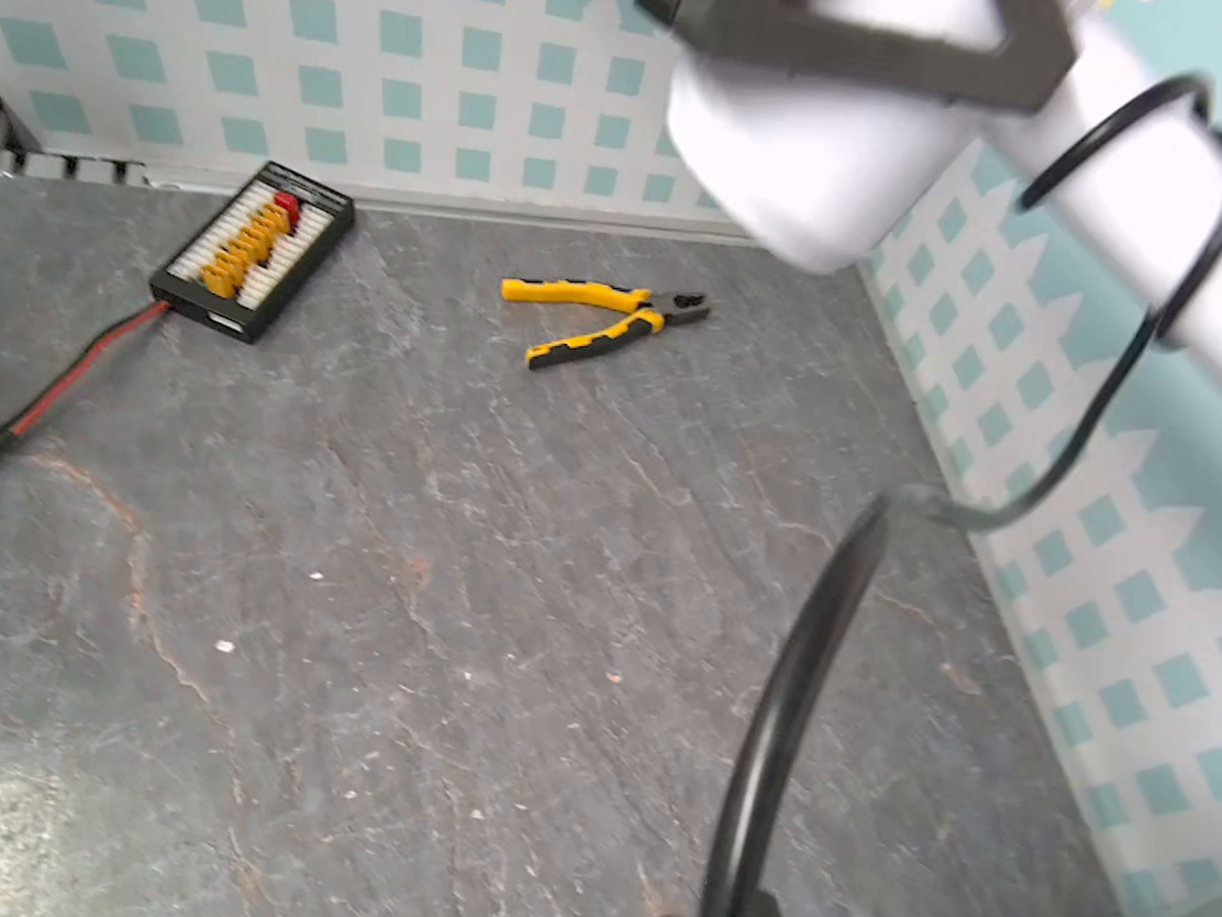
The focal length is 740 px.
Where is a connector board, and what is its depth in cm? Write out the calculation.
Position in the image: (234, 275)
Endpoints: (213, 215), (298, 286)
Span in the image = sqrt((298 - 213)**2 + (286 - 215)**2) = 111 px
Real span ~ 7.4 cm
Distance = focal length * real span / span in the image = 740 * 7.4 / 111 = 49.3 cm
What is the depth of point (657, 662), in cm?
49.4
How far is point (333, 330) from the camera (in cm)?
52.6
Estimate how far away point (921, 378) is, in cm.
73.6
